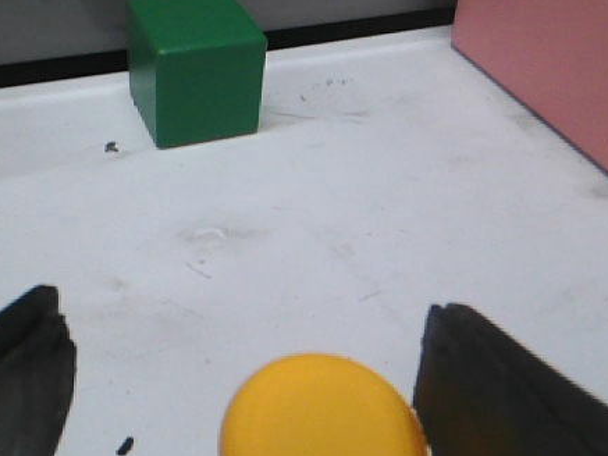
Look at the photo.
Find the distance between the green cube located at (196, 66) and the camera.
Around 0.274 meters
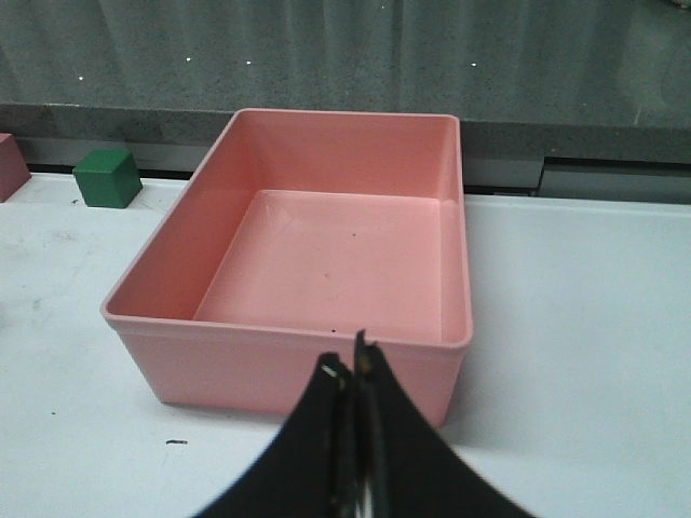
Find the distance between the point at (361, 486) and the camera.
Around 0.103 meters
